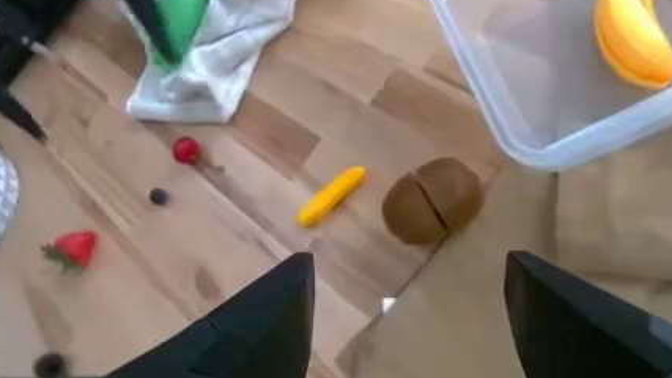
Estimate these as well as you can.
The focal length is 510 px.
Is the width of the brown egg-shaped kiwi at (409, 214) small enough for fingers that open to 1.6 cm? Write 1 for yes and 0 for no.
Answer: 0
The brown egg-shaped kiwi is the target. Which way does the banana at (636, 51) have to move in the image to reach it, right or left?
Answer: left
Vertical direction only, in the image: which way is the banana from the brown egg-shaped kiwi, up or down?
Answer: up
